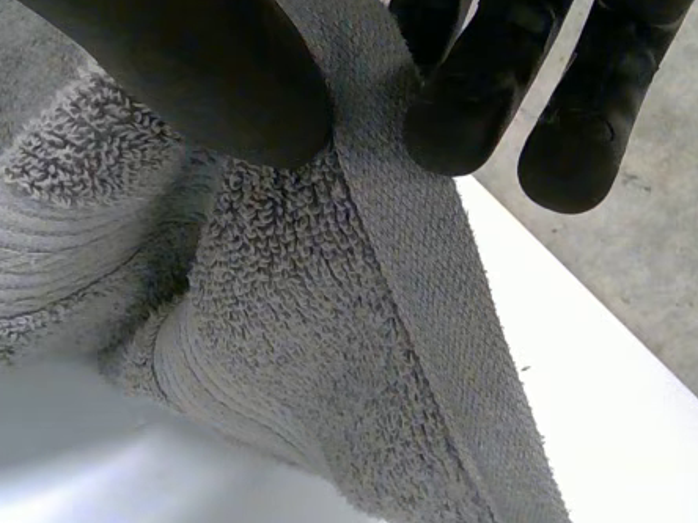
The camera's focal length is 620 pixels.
The camera depth at the spot at pixel (532, 222) is 621 mm.
The camera depth at the spot at pixel (645, 394) is 530 mm.
The 3D distance between the spot at pixel (689, 307) and the spot at pixel (532, 222) comes to 163 mm.
From the lens, the spot at pixel (689, 307) is about 564 mm away.
The spot at pixel (683, 237) lies at a distance from the spot at pixel (466, 181) of about 207 mm.
The camera depth at the spot at pixel (466, 181) is 621 mm.
